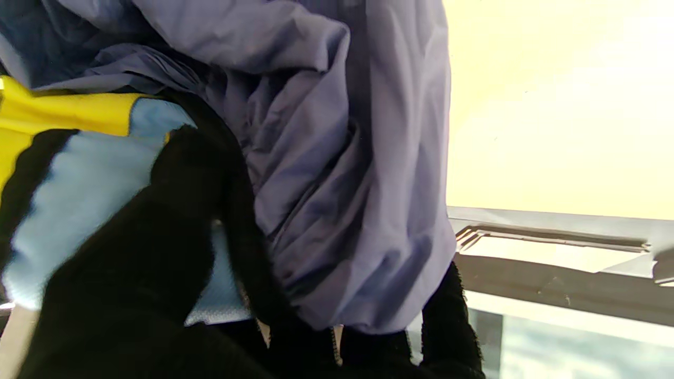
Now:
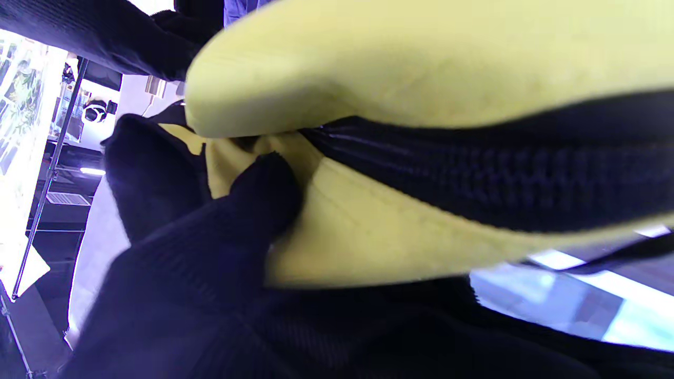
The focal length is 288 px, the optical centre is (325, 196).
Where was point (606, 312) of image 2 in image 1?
[495, 331]
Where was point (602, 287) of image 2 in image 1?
[485, 310]
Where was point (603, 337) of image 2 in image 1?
[499, 355]
